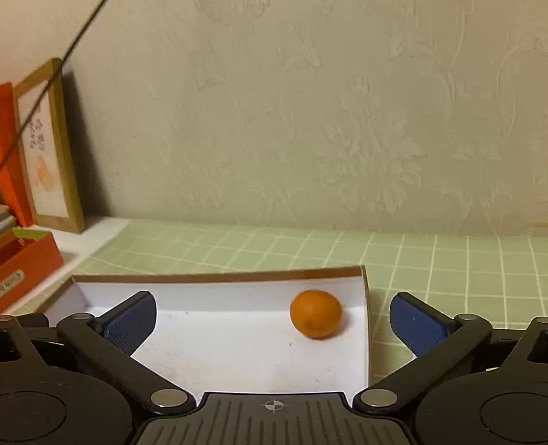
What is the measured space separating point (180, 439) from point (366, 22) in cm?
40.2

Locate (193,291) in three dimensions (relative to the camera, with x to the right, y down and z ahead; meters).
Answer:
(-0.078, 0.068, 0.340)

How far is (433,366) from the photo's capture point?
0.222ft

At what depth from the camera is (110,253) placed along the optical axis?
1.691ft

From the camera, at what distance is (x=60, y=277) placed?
479mm

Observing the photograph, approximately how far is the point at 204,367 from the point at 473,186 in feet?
1.122

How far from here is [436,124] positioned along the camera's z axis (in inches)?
14.06

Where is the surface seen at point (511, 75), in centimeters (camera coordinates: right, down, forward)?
(25.1, -15.1, 29.2)

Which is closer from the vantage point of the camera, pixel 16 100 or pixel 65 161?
pixel 65 161

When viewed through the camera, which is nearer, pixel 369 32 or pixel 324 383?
pixel 324 383

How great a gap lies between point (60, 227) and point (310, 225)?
1.747 feet

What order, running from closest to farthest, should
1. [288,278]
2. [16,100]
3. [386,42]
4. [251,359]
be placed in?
[251,359], [288,278], [386,42], [16,100]

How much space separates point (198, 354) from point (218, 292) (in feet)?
0.212

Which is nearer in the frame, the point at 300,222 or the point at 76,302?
the point at 76,302

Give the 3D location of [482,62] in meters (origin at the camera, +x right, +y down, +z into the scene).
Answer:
(0.219, -0.165, 0.302)

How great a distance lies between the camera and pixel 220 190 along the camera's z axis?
21.13 inches

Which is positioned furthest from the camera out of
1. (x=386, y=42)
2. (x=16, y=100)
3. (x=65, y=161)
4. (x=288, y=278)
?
(x=16, y=100)

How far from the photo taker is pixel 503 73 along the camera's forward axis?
0.296m

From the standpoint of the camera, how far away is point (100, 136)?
0.612 meters

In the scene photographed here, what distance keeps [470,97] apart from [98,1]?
58.5 cm

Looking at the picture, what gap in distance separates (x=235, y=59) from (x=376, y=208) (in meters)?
0.263

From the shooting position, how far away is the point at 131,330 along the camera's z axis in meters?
0.104

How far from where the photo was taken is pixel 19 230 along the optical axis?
559 mm
